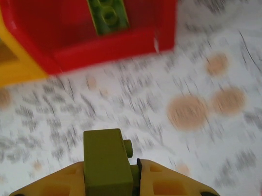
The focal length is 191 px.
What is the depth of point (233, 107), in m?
0.189
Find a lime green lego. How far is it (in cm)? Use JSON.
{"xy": [104, 152], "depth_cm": 8.5}
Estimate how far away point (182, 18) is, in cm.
18.5
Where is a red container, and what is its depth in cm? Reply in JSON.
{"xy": [98, 55], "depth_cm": 16.6}
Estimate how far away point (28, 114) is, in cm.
23.4
